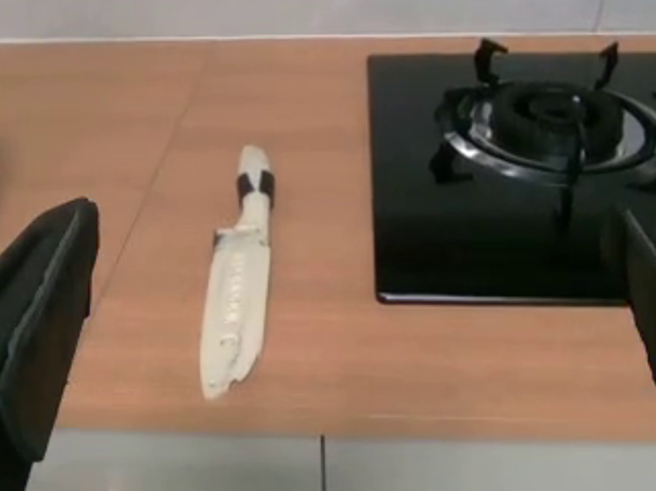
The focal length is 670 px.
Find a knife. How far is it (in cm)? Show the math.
Position in the image: (233, 273)
Edges: (208, 270), (267, 276)
Size in pixels = √((267 − 208)² + (276 − 270)²) = 59 px
Actual size ≈ 3.8 cm
Distance from the camera = focal length × actual size / size in pixels = 670 × 3.8 / 59 = 43.2 cm
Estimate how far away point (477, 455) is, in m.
0.398
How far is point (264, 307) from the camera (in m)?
0.418
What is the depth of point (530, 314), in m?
0.416
